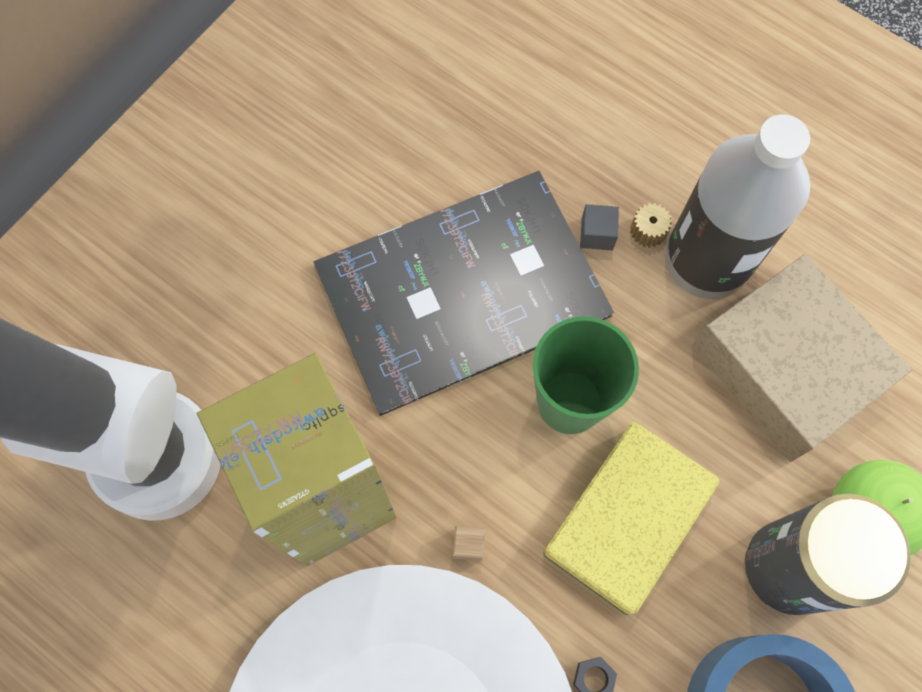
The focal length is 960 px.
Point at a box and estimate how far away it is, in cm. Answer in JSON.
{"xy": [799, 357], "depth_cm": 68.4}
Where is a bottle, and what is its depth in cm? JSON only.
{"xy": [740, 208], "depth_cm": 62.1}
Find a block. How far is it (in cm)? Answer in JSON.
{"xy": [599, 227], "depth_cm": 73.9}
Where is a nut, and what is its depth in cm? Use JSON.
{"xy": [600, 664], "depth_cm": 65.2}
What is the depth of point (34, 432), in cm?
47.6
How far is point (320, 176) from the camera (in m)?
0.780
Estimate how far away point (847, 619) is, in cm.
67.5
